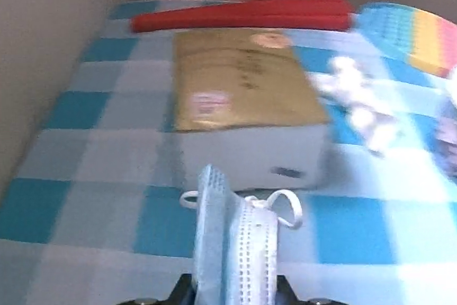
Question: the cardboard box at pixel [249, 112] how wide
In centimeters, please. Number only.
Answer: 9.0

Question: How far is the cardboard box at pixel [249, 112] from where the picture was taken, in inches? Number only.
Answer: 8.9

